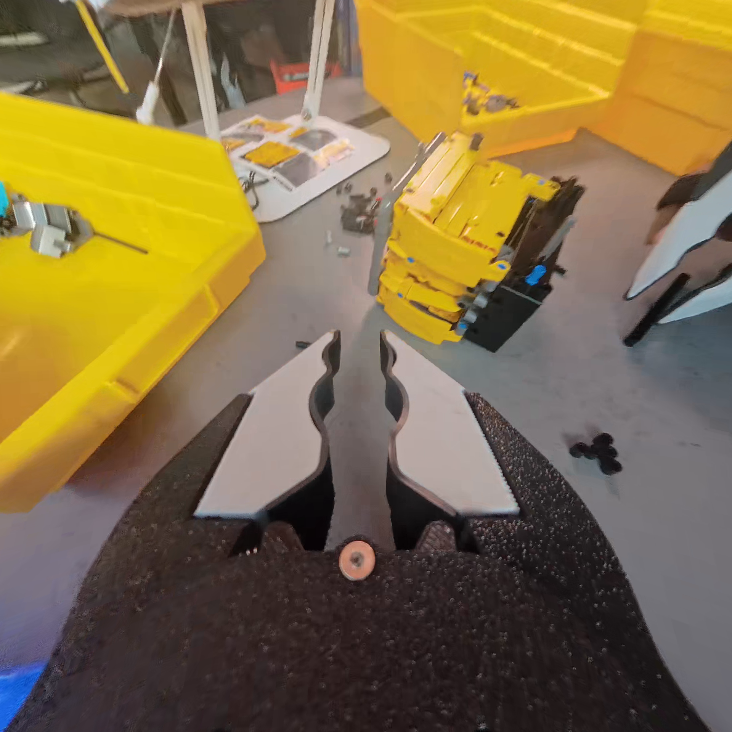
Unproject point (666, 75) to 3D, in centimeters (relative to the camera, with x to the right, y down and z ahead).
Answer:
(31.7, -30.7, 32.4)

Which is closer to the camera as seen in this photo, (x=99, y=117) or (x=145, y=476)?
(x=145, y=476)

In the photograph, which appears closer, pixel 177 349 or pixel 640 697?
pixel 640 697

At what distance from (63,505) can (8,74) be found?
2197mm

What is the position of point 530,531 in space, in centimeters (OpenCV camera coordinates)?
(3.2, 3.3, 6.0)

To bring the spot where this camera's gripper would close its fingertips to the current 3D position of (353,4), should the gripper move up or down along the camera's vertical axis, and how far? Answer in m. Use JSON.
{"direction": "up", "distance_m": 0.523}

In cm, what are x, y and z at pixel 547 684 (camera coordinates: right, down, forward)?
(2.4, 4.1, 4.0)

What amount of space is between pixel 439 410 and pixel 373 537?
0.110 meters

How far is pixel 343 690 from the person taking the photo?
3.9cm

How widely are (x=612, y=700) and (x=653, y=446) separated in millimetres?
212

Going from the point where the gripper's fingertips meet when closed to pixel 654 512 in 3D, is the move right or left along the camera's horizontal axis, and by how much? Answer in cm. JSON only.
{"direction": "right", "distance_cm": 16.1}

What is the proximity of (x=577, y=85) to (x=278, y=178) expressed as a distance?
1.260 feet

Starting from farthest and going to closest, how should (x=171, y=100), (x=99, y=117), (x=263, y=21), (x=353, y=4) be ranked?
(x=263, y=21) → (x=171, y=100) → (x=353, y=4) → (x=99, y=117)

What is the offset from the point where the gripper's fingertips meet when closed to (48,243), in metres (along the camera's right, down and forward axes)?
(-0.271, -0.091, 0.110)

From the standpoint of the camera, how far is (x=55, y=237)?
26.3 centimetres

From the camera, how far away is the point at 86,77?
1499 mm

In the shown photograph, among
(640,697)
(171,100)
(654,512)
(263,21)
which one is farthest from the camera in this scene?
(263,21)

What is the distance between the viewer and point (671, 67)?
318mm

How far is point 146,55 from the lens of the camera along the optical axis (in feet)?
4.544

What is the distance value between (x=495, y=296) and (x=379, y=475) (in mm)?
123

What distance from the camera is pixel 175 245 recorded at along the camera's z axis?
265mm

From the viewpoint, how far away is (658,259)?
0.207 meters

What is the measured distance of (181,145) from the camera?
0.195 meters

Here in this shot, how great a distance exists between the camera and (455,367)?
0.726ft

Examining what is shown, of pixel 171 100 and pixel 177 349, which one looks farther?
pixel 171 100

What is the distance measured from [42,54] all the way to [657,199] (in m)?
2.321

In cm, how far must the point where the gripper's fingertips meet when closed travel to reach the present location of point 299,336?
9.8
